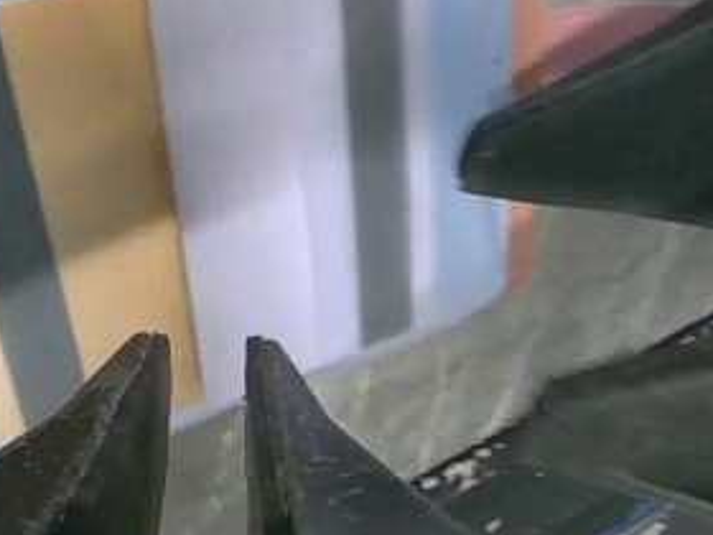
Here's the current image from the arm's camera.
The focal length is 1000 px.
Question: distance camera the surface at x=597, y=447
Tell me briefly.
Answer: The depth at the surface at x=597, y=447 is 5.5 in.

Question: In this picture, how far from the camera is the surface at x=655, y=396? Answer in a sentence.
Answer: In this image, the depth of the surface at x=655, y=396 is roughly 5.3 in.

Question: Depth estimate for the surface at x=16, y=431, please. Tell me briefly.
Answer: The surface at x=16, y=431 sits 7.2 in from the camera.

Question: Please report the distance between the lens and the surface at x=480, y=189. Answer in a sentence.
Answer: From the viewpoint of this photo, the surface at x=480, y=189 is 7.7 in away.

